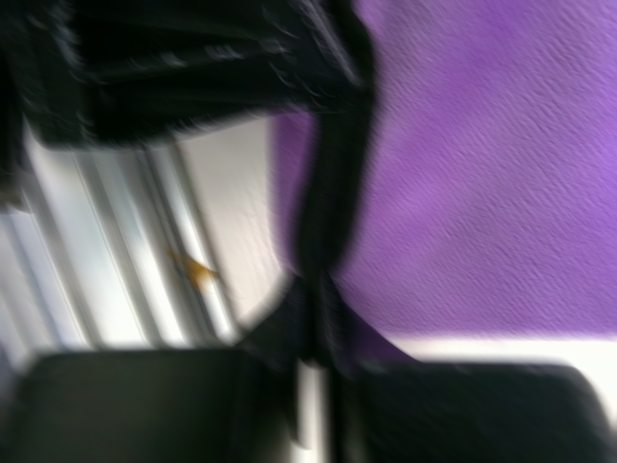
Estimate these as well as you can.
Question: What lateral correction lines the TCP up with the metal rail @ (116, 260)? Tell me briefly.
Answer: About 88 mm to the left.

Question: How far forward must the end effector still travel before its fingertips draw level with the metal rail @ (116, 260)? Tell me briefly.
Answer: 17 mm along the approach axis.

